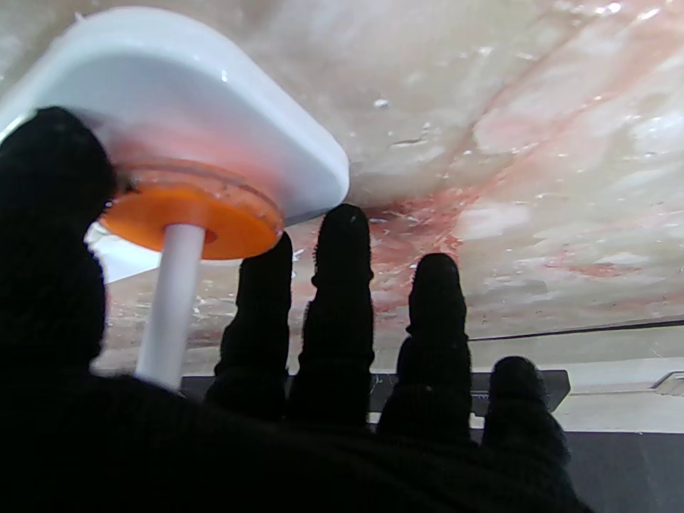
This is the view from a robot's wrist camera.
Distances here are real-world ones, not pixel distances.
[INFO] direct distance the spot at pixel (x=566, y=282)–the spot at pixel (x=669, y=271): 5.9 centimetres
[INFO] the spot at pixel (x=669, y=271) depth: 26.3 centimetres
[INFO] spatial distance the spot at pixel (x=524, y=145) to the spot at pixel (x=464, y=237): 7.0 centimetres
